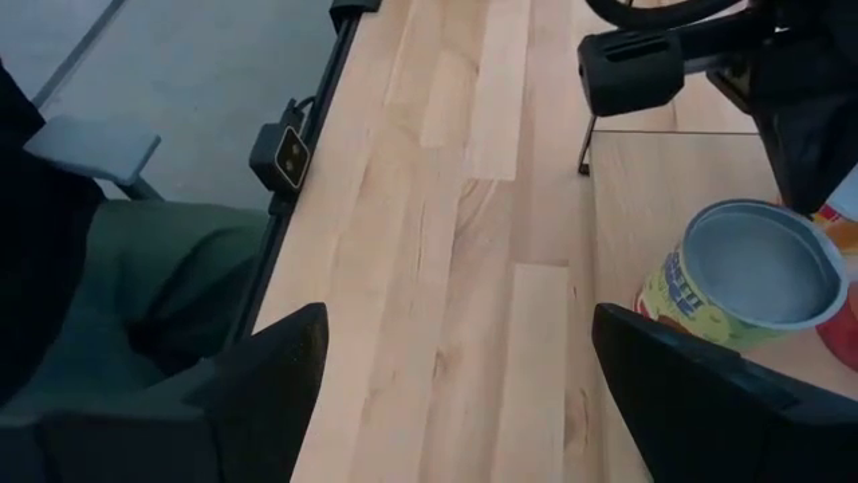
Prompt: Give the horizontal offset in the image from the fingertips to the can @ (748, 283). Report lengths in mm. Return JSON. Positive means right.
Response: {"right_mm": 133}

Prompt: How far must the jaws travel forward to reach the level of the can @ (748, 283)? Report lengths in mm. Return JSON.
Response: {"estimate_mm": 79}

